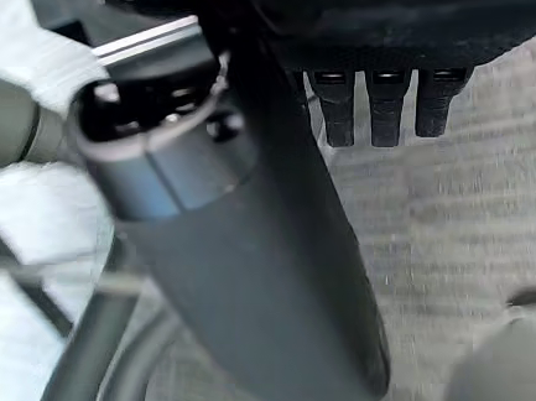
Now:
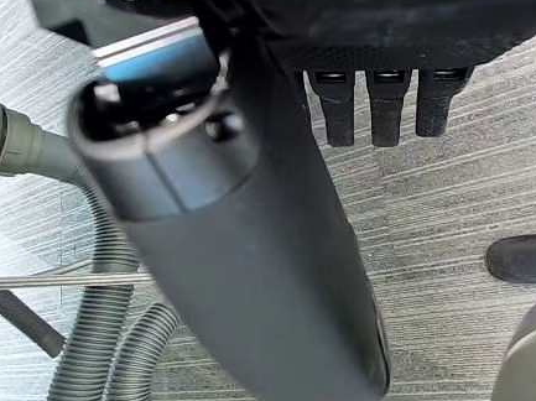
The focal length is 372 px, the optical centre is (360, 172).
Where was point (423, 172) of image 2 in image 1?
[454, 202]
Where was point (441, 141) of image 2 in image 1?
[475, 173]
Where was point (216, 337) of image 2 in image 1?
on the gripper
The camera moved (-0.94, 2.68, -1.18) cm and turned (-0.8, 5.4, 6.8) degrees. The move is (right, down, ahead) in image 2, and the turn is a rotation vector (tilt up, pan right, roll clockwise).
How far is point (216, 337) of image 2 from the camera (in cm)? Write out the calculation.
Same point in image 1: it moves with the camera, so can't triangulate
Depth by eye ≈ 6.7 cm
